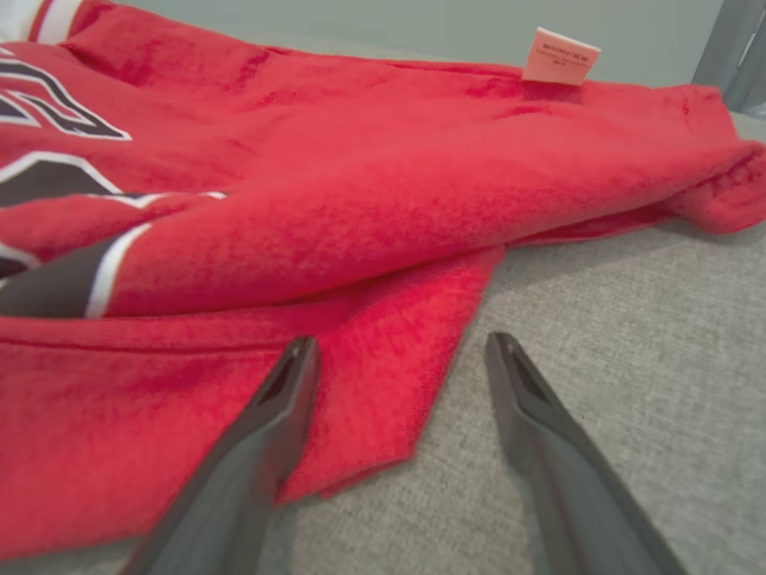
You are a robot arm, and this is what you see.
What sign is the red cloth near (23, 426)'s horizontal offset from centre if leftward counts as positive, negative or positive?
Positive.
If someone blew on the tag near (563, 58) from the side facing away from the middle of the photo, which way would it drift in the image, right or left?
Left.
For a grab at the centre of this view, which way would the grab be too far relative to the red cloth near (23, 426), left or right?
Right.
